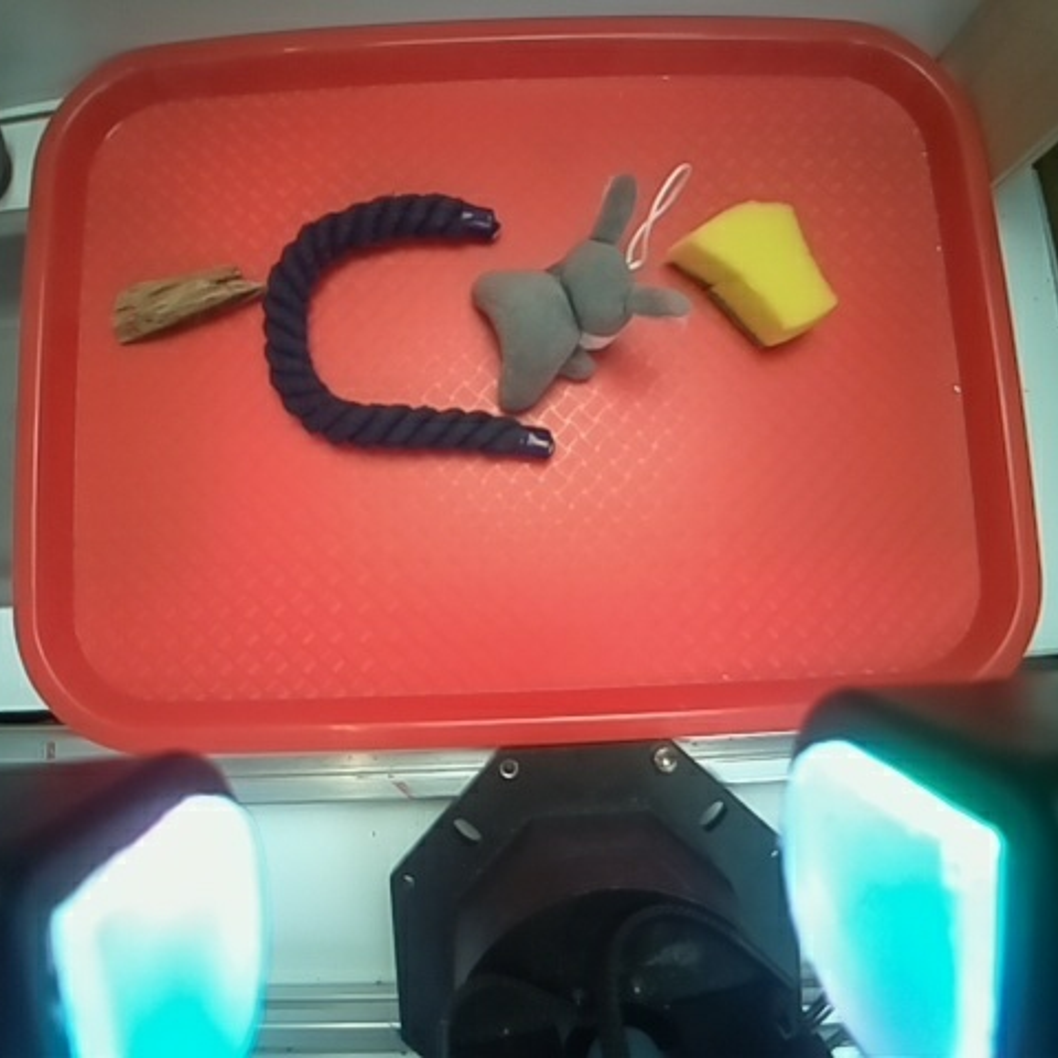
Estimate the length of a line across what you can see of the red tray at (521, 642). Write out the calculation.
Physical span ≈ 40.7 cm
Opposite edges: (20, 399), (1014, 368)
Span in pixels = √((1014 − 20)² + (399 − 368)²) = 994 px
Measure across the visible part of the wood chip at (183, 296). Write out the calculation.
Physical span ≈ 5.8 cm
Opposite edges: (112, 320), (244, 276)
Span in pixels = √((244 − 112)² + (320 − 276)²) = 139 px
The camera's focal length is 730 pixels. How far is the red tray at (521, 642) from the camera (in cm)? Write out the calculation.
Depth = focal length × physical span / span in pixels = 730 × 40.7 / 994 = 29.9 cm
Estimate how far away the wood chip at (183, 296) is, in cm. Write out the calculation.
Depth = focal length × physical span / span in pixels = 730 × 5.8 / 139 = 30.5 cm
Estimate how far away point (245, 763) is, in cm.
28.6
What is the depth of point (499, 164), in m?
0.304
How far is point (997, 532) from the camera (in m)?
0.287
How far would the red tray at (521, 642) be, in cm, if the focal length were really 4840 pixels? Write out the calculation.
Depth = focal length × physical span / span in pixels = 4840 × 40.7 / 994 = 198.2 cm
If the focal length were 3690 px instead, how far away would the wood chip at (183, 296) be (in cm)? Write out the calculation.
Depth = focal length × physical span / span in pixels = 3690 × 5.8 / 139 = 154.0 cm
